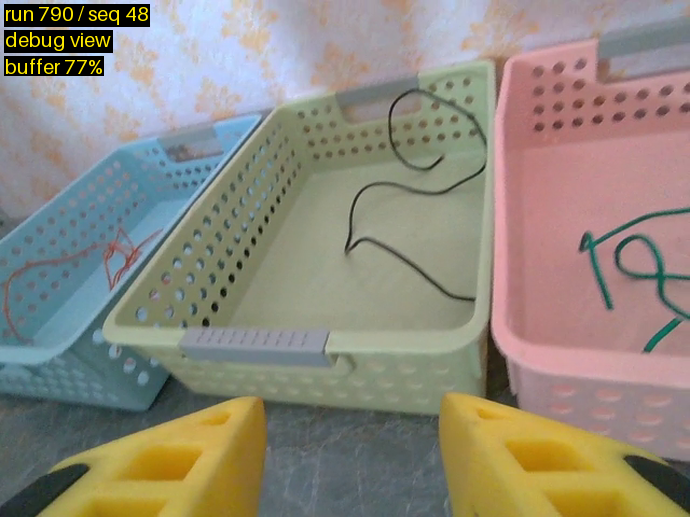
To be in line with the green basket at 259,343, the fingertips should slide 1.6 inches to the left.
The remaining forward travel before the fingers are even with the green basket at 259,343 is 3.2 inches.
